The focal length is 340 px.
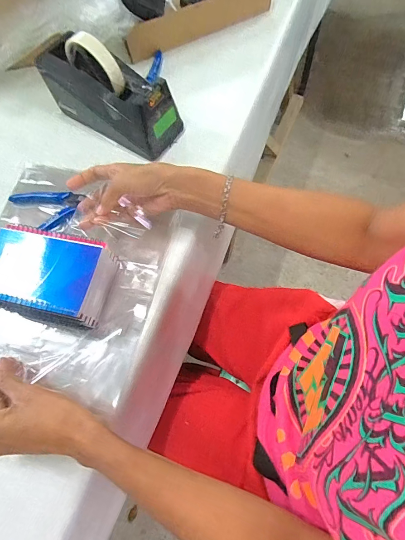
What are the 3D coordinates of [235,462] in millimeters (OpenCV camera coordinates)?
(47, 271, 474)

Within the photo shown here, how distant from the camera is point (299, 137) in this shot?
4.678 feet

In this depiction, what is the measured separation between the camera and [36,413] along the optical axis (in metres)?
0.31

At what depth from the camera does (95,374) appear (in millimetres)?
384

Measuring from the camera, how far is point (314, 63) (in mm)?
1500

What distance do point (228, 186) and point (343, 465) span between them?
274 millimetres

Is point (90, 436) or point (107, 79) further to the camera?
point (107, 79)

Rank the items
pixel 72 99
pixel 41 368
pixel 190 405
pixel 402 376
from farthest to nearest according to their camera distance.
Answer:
pixel 190 405, pixel 72 99, pixel 41 368, pixel 402 376

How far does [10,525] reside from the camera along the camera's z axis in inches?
13.07

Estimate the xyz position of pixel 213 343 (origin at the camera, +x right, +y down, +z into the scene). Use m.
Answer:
(0.020, 0.129, 0.594)

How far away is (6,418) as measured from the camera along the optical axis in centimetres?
30.7

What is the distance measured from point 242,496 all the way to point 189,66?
0.62m

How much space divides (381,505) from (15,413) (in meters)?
0.30

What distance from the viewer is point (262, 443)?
0.42m

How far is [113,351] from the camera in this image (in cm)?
39.5

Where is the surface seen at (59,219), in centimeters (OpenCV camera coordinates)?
(-19.3, -6.8, 45.7)

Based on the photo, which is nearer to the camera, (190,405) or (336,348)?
(336,348)

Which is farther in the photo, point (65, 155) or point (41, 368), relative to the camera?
point (65, 155)

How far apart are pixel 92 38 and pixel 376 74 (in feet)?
4.94

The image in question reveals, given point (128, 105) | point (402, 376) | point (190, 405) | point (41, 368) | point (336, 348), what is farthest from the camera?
point (190, 405)

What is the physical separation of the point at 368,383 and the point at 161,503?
19.7cm

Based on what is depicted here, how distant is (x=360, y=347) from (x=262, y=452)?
0.768ft

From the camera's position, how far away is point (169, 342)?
1.611 ft
